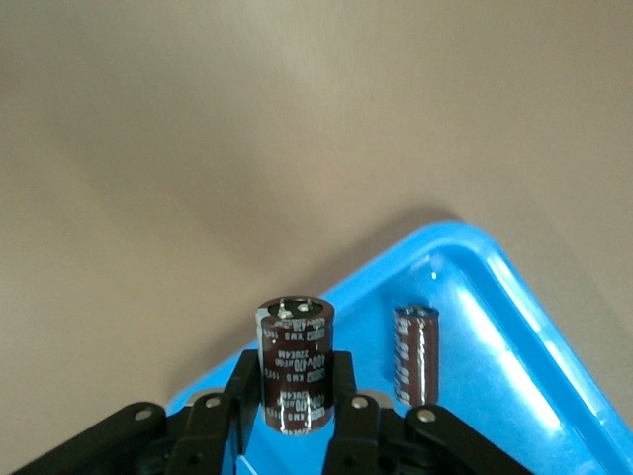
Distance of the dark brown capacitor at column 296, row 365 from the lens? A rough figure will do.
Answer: approx. 5 inches
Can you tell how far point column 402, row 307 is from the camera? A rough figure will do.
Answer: approx. 10 inches
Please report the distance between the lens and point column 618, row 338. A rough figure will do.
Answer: approx. 10 inches
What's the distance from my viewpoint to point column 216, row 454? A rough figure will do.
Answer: approx. 3 inches
